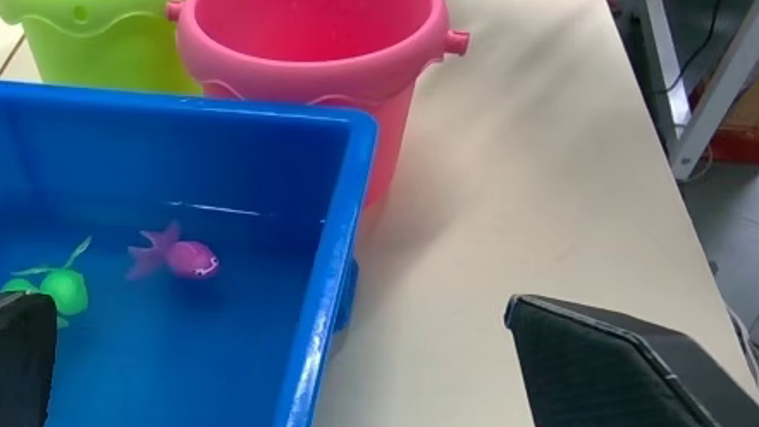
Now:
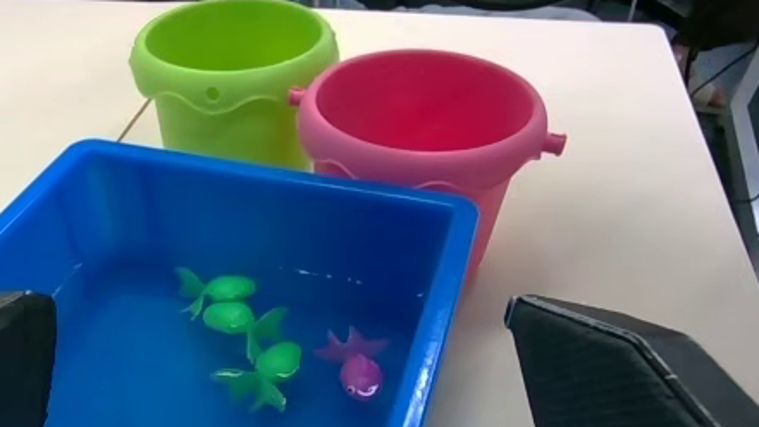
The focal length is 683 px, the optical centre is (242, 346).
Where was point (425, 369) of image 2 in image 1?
[323, 310]
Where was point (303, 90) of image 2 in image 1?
[181, 2]
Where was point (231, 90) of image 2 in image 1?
[101, 7]
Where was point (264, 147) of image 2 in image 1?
[146, 70]
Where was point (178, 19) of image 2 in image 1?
out of view
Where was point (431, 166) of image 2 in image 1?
[321, 77]
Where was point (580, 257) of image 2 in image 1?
[493, 165]
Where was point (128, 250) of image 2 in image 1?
[6, 199]
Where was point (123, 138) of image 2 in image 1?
out of view
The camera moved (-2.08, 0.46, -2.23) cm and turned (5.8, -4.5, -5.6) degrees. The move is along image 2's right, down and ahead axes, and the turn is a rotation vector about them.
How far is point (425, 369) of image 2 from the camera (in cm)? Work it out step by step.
Same point in image 1: (323, 310)
Lens distortion: small
With the camera's turn undone = (323, 310) rotated by (-5.8, 4.5, 5.6) degrees = (378, 390)
Parallax in x = 378 - 425 = -47 px
Pixels from centre = 378 - 242 = 136 px
Depth = (focal length × move right - pixels from centre × move ahead) / parallax = (683 × (-2.08) - 136 × (-2.23)) / (-47) = (-1420.64 - (-303.28)) / (-47) = -1117.36 / (-47) = 23.8 cm
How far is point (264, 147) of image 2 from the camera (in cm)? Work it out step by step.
Same point in image 1: (146, 70)
Lens distortion: small
With the camera's turn undone = (146, 70) rotated by (-5.8, 4.5, 5.6) degrees = (225, 144)
Parallax in x = 225 - 264 = -39 px
Pixels from centre = 225 - 242 = -17 px
Depth = (focal length × move right - pixels from centre × move ahead) / parallax = (683 × (-2.08) - (-17) × (-2.23)) / (-39) = (-1420.64 - 37.91) / (-39) = -1458.55 / (-39) = 37.4 cm
